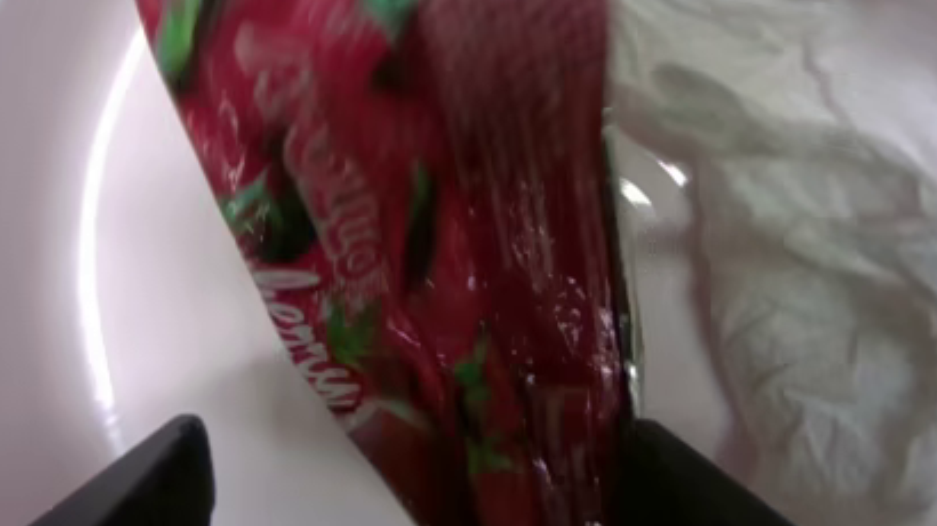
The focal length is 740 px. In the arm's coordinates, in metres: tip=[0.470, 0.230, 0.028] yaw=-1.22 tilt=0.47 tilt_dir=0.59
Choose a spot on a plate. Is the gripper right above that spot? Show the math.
Plate: pixel (101, 335)
Spot straight below the gripper: (412, 452)
Offset right in the image ≈ -0.053 m
Offset up in the image ≈ 0.011 m
Image right, in the arm's axes = (cos(yaw), sin(yaw)) = (cos(-1.22), sin(-1.22)) = (0.344, -0.939)
Image up, in the arm's axes = (-sin(yaw), cos(yaw)) = (0.939, 0.344)
Move = offset right * image right + offset up * image up = -0.053 * (0.344, -0.939) + 0.011 * (0.939, 0.344) = (-0.008, 0.054) m
Target = tip + move = (0.470, 0.230) + (-0.008, 0.054) = (0.462, 0.284) m
Distance to move = sqrt((-0.008)^2 + 0.054^2) = 0.055 m
Lined up (within 0.02 m)? 0.055 >= 0.02, so no
